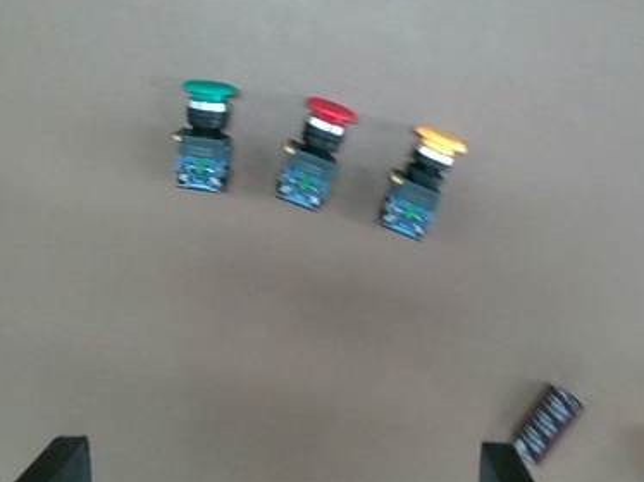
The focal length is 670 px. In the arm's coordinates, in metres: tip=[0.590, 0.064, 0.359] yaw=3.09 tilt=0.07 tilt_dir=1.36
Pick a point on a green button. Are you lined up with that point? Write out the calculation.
Green button: pixel (202, 92)
Spot straight below the gripper: (321, 206)
Gap right in the image ≈ -0.083 m
Gap up in the image ≈ 0.089 m
Image right, in the arm's axes = (cos(yaw), sin(yaw)) = (cos(3.09), sin(3.09)) = (-0.999, 0.052)
Image up, in the arm's axes = (-sin(yaw), cos(yaw)) = (-0.052, -0.999)
Move = gap right × image right + gap up × image up = -0.083 × (-0.999, 0.052) + 0.089 × (-0.052, -0.999) = (0.078, -0.093) m
Goal = tip + move = (0.590, 0.064) + (0.078, -0.093) = (0.668, -0.029) m
Length of the move = √(0.078² + (-0.093)²) = 0.121 m
Lined up (within 0.02 m)? 0.121 ≥ 0.02, so no
